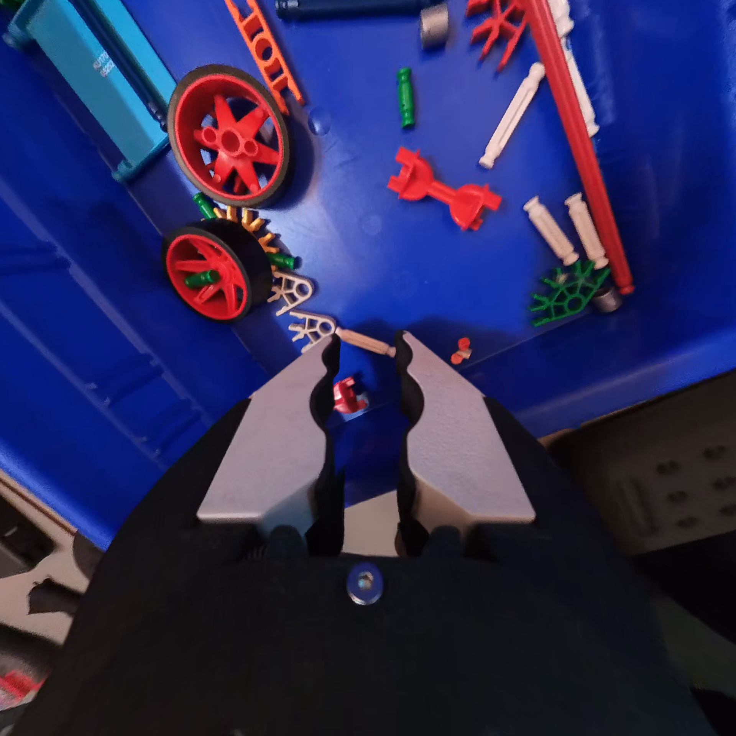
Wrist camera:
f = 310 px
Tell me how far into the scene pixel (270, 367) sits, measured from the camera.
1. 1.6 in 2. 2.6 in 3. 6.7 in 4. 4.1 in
3. 6.7 in
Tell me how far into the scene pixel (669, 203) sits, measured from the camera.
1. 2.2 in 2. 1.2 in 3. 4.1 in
3. 4.1 in
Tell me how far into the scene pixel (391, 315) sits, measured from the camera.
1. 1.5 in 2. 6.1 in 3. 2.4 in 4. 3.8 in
2. 6.1 in
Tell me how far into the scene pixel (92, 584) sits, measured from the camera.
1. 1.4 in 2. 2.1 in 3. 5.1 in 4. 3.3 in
2. 2.1 in
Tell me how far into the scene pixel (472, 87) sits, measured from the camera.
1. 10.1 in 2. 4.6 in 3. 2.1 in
2. 4.6 in
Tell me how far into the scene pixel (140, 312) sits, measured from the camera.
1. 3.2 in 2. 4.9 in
2. 4.9 in
